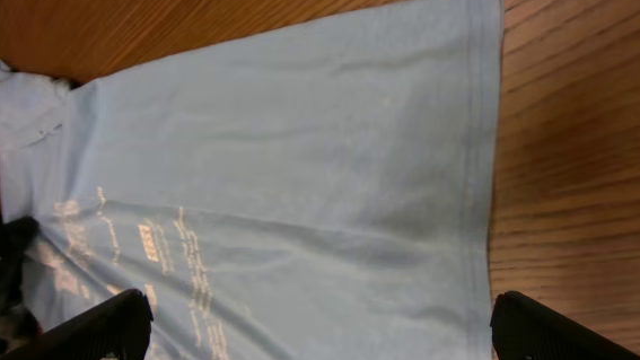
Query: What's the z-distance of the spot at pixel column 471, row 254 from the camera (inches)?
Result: 8.9 inches
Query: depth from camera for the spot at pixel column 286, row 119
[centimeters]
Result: 26.3 centimeters
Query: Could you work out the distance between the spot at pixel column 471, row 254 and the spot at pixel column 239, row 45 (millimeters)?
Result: 213 millimeters
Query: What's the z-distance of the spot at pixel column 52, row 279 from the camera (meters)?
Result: 0.510 meters
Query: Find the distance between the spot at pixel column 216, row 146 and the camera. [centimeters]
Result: 30.1 centimeters
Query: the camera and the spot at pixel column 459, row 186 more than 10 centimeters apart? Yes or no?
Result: yes
